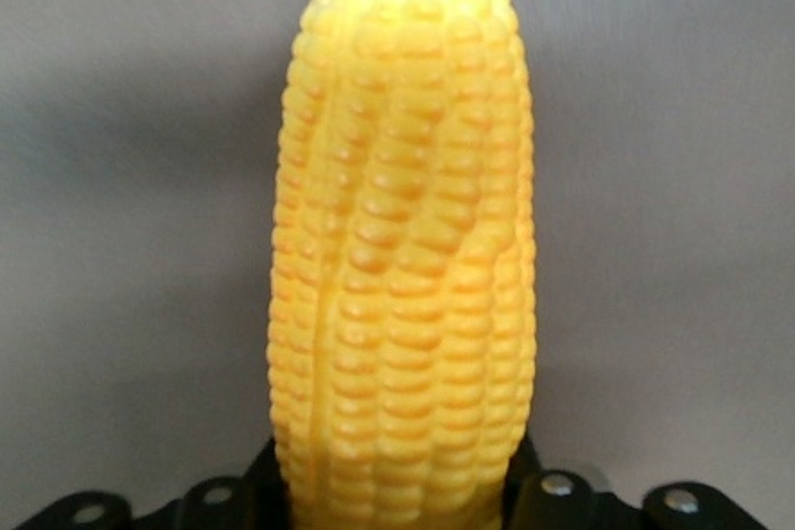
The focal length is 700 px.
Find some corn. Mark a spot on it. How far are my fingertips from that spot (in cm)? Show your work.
Where the fingertips would meet: at (407, 426), depth ≈ 16.4 cm
Corn: at (402, 327), depth ≈ 11.2 cm
Forward = object depth - fingertip depth = 11.2 - 16.4 = -5.2 cm
Right of the fingertips ≈ 0.3 cm
Down from the fingertips ≈ -3.5 cm
Distance = sqrt(forward^2 + right^2 + down^2) = sqrt((-5.2)^2 + 0.3^2 + (-3.5)^2) = 6.3 cm
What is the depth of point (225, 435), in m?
0.167
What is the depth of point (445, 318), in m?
0.113
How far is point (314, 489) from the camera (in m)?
0.118
